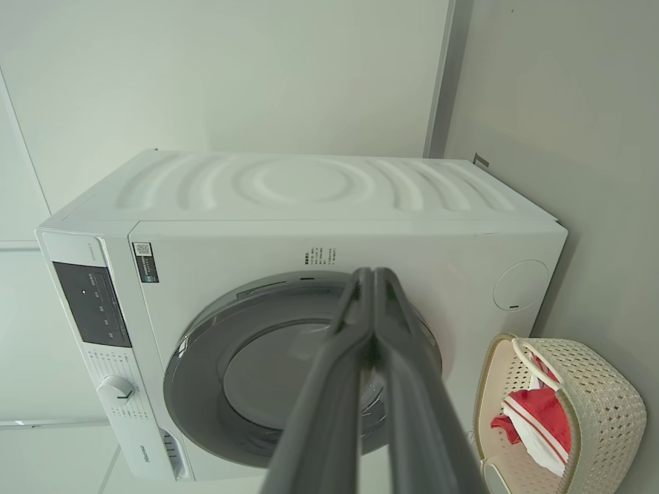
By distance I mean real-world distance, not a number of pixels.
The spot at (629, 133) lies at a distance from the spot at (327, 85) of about 61.2 cm.
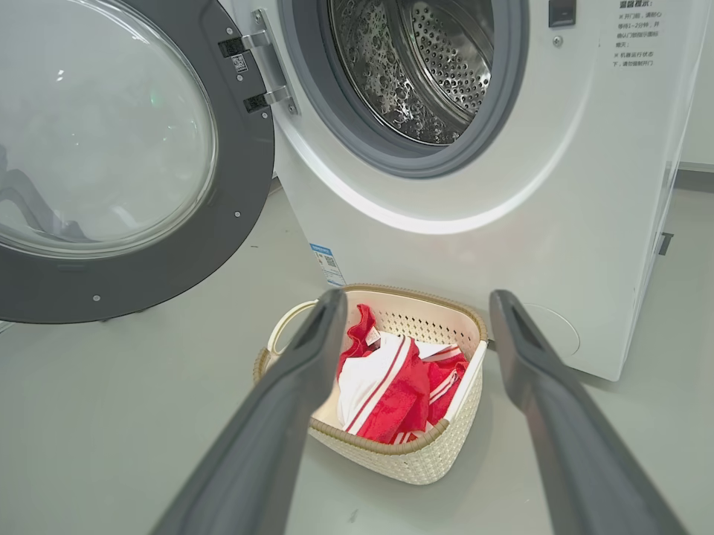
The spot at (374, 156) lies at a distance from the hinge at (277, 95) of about 15.6 cm.
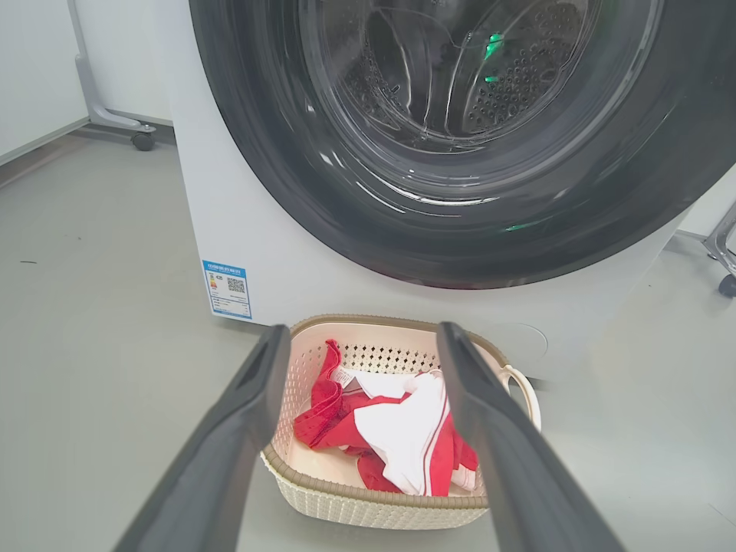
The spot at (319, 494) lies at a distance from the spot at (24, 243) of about 65.5 cm.
